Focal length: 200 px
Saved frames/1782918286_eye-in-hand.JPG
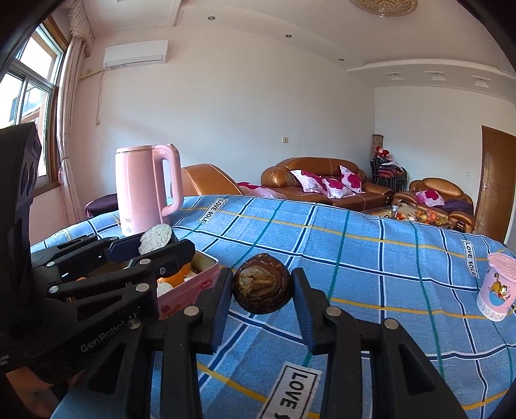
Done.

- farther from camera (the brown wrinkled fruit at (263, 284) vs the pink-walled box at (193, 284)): the pink-walled box
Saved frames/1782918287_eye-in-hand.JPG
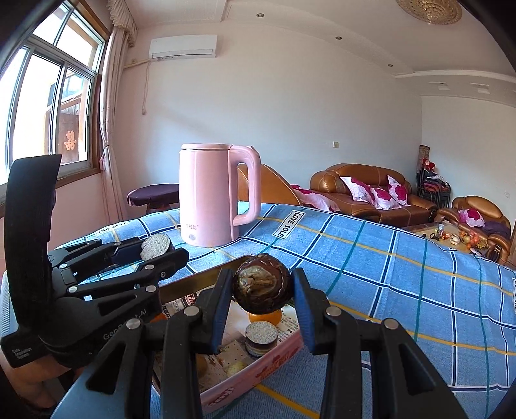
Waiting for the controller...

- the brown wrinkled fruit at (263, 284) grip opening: 4 cm
